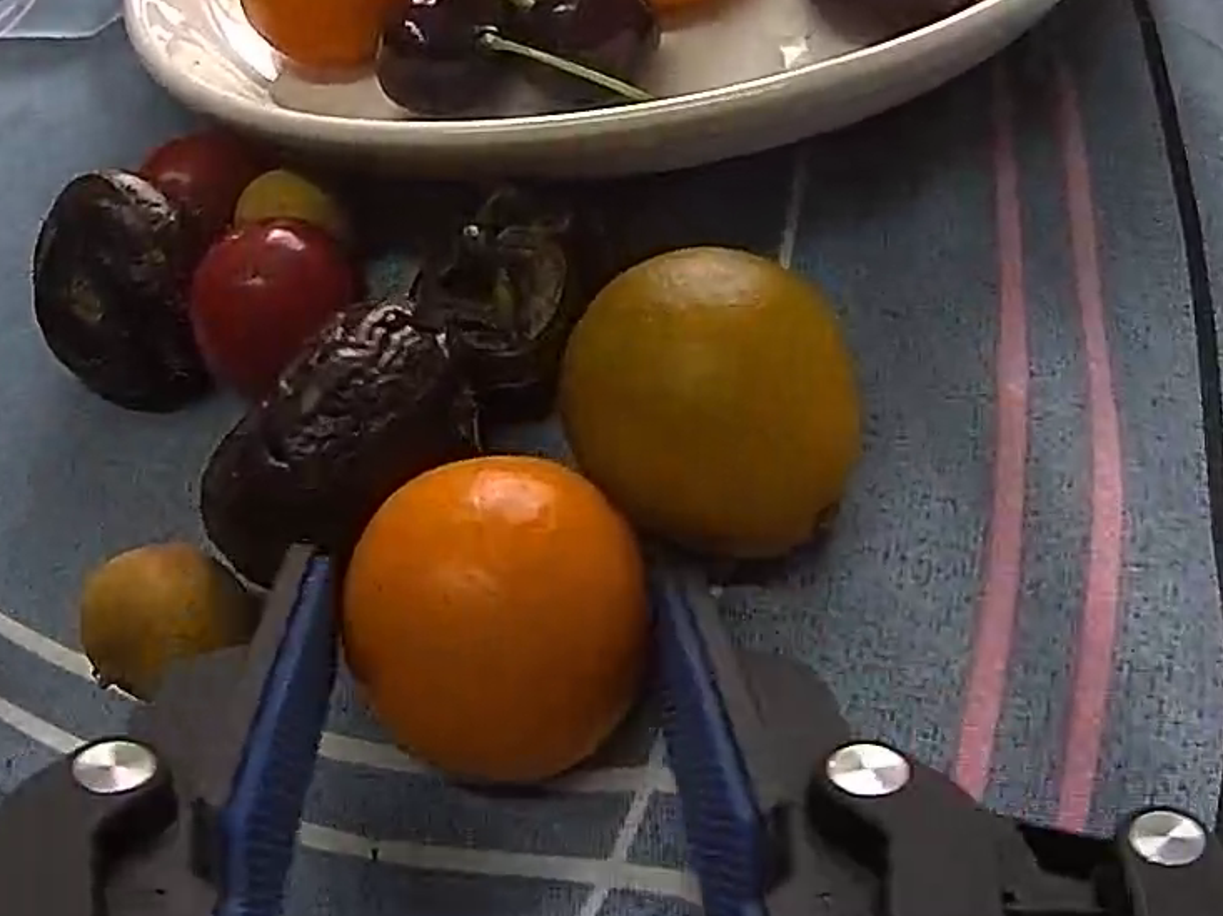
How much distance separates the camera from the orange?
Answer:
About 11.0 centimetres from the camera.
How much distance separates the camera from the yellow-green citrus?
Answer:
About 11.9 centimetres from the camera.
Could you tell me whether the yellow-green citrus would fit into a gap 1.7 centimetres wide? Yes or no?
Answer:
No
